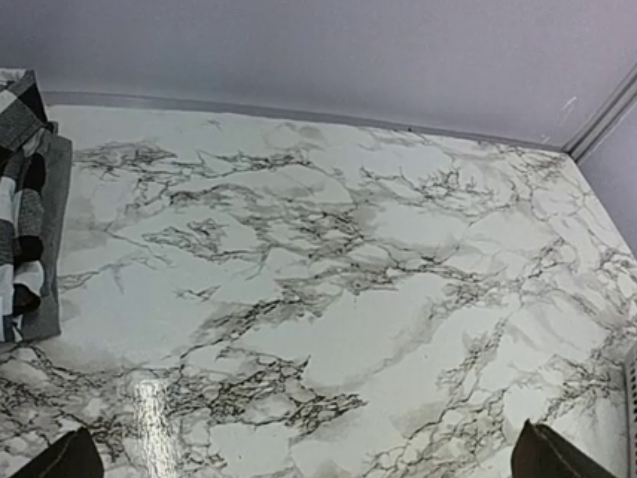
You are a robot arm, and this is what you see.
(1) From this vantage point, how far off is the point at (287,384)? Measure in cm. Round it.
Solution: 37 cm
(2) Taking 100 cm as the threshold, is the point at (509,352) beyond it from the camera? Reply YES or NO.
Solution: NO
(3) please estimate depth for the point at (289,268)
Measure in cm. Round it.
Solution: 43 cm
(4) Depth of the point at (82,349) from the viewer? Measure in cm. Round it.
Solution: 32 cm
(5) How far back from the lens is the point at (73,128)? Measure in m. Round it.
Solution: 0.42 m
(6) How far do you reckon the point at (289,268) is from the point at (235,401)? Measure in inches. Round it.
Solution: 5 in
